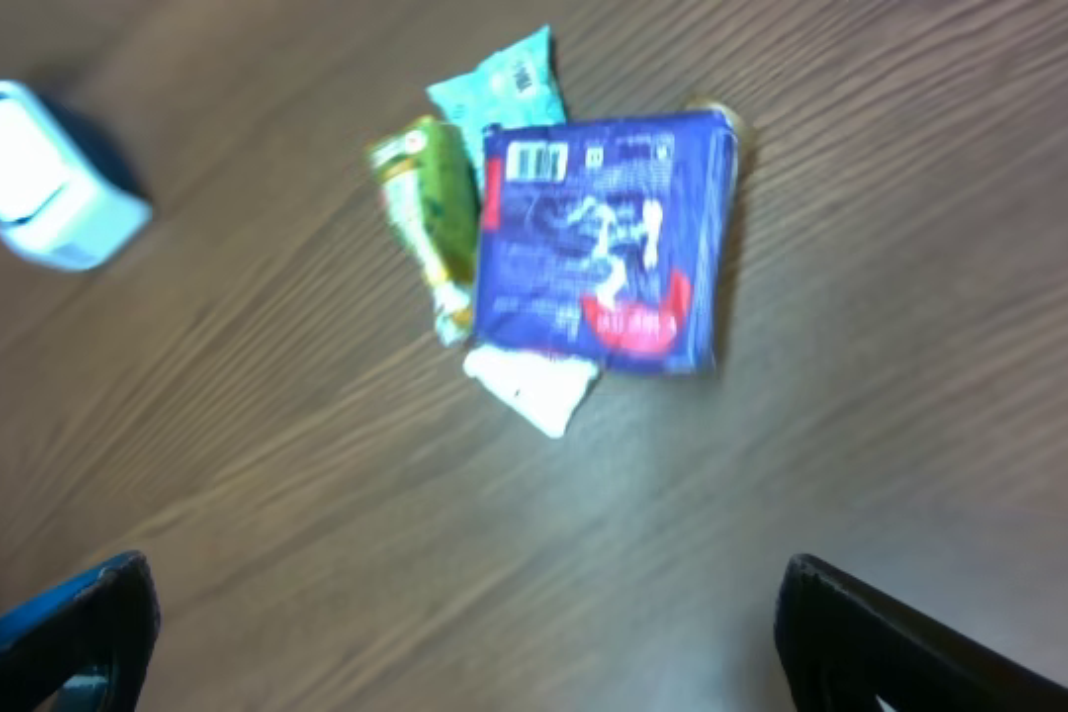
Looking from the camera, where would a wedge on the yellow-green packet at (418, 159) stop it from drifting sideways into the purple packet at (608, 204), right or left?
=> Right
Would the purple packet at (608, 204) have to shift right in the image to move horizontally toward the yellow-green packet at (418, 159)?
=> No
